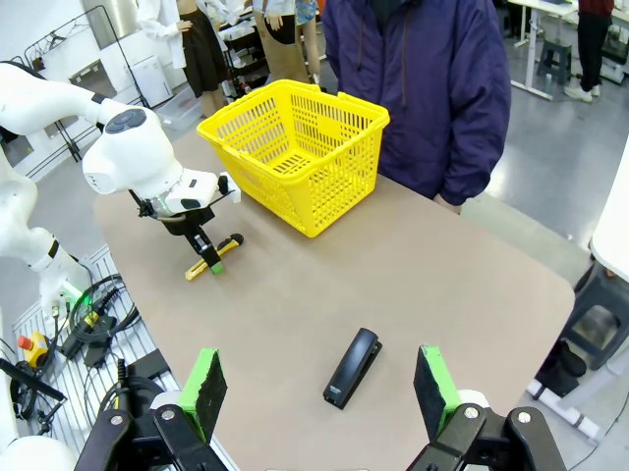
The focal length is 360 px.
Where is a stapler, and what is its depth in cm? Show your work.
Location: (354, 366)
Edge pixels: (331, 404), (374, 332)
Size in the image = √((374 - 331)² + (404 - 332)²) = 84 px
Real size ≈ 11.8 cm
Distance from the camera = focal length · real size / size in the image = 360 · 11.8 / 84 = 50.6 cm
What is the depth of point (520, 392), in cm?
43.2
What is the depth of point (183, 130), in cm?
313.5
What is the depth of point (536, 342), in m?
0.475
